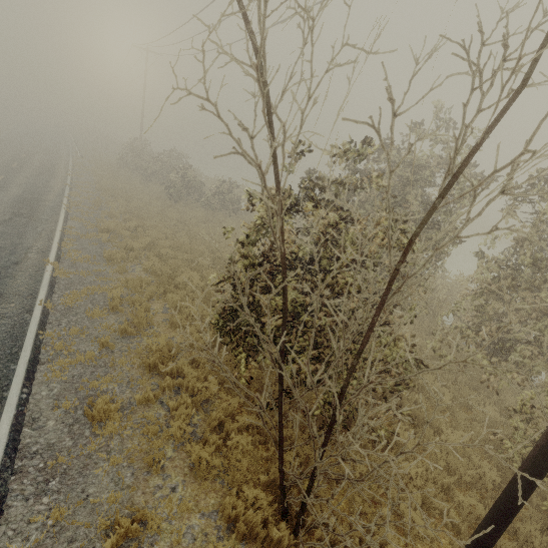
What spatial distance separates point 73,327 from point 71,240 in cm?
738

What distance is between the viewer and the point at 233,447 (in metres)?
6.21

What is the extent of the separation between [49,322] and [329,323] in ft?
25.4

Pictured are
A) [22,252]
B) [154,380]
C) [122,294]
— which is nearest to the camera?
[154,380]

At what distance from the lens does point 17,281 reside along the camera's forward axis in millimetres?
10289

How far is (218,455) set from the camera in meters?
6.31

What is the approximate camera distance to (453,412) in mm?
8661

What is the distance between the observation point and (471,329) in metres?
9.03

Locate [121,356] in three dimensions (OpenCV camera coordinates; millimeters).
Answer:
(-3882, 2092, 8306)

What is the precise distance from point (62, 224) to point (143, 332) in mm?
10120

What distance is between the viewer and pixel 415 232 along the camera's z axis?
11.1 feet

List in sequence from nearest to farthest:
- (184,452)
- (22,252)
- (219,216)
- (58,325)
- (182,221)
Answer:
(184,452), (58,325), (22,252), (182,221), (219,216)

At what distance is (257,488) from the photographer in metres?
5.51

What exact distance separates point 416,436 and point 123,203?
798 inches

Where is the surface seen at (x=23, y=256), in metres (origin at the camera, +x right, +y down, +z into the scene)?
(-9.08, -0.63, 11.83)

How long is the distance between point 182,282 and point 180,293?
105cm

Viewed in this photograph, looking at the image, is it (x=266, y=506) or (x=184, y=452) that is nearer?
(x=266, y=506)

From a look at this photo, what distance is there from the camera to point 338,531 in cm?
518

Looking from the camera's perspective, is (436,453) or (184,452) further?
(436,453)

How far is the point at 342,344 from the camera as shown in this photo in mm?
4247

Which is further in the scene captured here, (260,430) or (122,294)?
(122,294)
